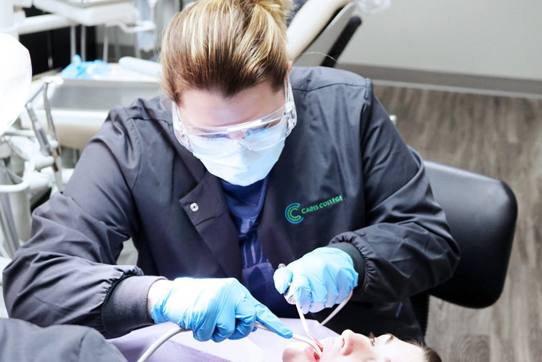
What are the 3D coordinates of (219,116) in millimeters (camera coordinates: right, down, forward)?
(-93, -115, 1130)

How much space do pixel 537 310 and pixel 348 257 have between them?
5.21ft

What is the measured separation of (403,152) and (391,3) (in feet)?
11.0

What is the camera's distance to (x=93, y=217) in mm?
1174

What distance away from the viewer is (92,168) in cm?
123

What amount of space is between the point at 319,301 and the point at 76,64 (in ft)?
4.22

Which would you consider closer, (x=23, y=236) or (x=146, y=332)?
(x=146, y=332)

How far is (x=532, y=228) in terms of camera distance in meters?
2.98

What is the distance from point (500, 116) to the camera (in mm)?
4217

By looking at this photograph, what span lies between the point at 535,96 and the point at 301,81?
374 centimetres

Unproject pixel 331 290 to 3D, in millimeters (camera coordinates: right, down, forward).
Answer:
(113, 202, 1165)

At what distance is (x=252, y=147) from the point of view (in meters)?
1.19

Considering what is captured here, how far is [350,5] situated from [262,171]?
3.10 ft

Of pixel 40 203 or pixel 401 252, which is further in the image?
pixel 40 203

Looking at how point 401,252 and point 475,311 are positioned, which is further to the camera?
point 475,311

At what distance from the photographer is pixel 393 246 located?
1269mm

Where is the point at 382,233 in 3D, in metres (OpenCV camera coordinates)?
(0.23, 0.11, 1.28)

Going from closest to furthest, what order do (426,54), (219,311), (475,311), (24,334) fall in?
(24,334)
(219,311)
(475,311)
(426,54)

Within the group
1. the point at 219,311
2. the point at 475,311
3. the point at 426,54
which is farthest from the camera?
the point at 426,54

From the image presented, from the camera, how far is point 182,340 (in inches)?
47.1

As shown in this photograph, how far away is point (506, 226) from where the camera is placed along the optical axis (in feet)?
4.67

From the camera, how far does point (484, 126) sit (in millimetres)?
4045

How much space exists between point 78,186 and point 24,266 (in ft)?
0.59
